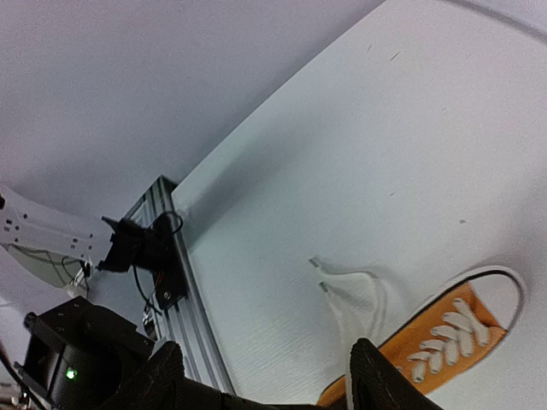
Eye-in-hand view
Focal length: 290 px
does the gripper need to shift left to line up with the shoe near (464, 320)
no

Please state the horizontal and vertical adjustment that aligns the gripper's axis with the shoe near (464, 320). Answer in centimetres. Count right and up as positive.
[17.4, -9.8]

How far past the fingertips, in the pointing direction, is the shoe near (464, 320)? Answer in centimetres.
8.0

